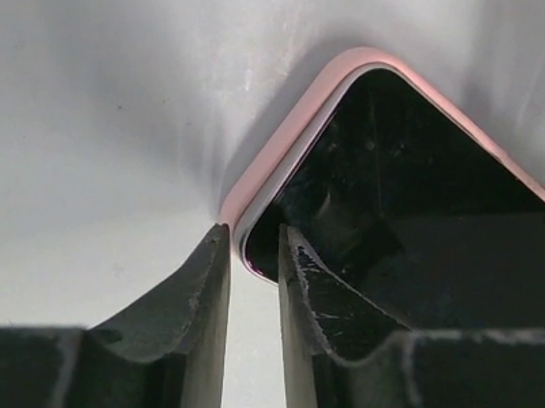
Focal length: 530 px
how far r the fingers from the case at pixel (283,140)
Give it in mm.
About 32 mm from the case at pixel (283,140).
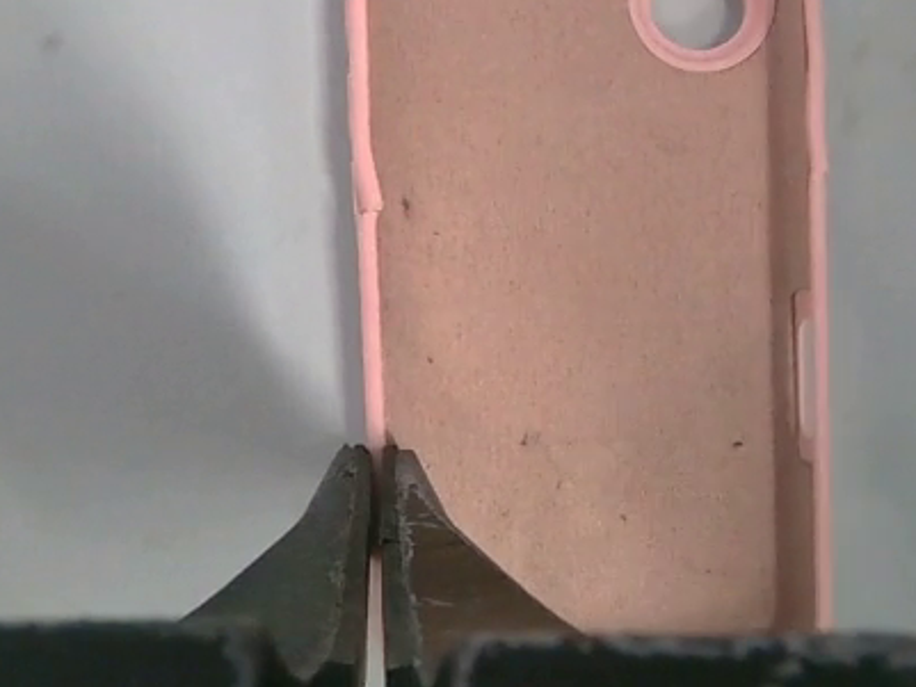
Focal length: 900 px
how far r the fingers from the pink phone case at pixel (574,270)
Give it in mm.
About 49 mm from the pink phone case at pixel (574,270).
